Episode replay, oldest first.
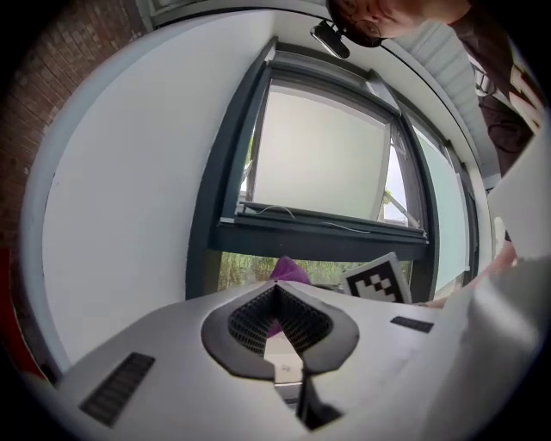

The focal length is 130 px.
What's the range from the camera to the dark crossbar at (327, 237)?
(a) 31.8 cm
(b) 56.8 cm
(a) 31.8 cm
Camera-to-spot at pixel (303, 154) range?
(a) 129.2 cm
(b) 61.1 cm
(b) 61.1 cm
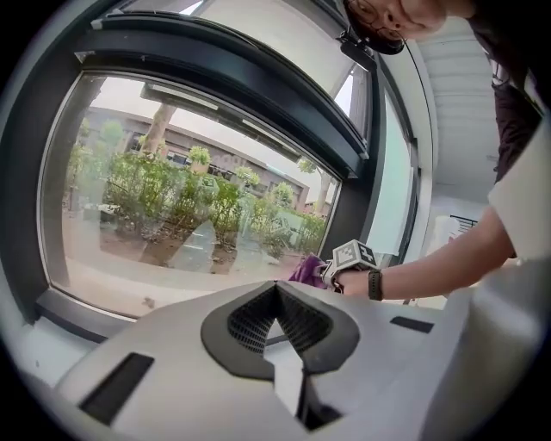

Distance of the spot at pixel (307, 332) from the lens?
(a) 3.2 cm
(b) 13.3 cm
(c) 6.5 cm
(c) 6.5 cm
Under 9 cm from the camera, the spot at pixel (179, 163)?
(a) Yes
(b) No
(b) No
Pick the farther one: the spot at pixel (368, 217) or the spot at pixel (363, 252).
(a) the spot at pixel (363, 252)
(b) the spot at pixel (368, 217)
(b) the spot at pixel (368, 217)
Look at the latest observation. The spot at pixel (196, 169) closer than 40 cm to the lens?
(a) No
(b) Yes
(b) Yes
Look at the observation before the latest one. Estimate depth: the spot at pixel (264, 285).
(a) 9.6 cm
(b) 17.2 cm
(a) 9.6 cm
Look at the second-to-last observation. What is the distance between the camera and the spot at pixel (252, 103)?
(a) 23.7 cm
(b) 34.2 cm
(b) 34.2 cm
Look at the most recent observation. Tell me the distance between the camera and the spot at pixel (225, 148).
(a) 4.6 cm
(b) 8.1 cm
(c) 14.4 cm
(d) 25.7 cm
(d) 25.7 cm
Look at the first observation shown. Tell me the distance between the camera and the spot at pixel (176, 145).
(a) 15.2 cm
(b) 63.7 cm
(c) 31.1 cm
(a) 15.2 cm
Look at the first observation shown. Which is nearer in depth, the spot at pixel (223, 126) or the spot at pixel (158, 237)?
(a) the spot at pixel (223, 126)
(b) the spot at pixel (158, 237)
(b) the spot at pixel (158, 237)
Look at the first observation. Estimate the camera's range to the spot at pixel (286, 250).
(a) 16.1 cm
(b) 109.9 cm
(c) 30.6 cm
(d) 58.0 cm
(c) 30.6 cm
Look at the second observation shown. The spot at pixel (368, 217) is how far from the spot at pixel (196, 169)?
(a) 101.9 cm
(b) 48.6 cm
(b) 48.6 cm
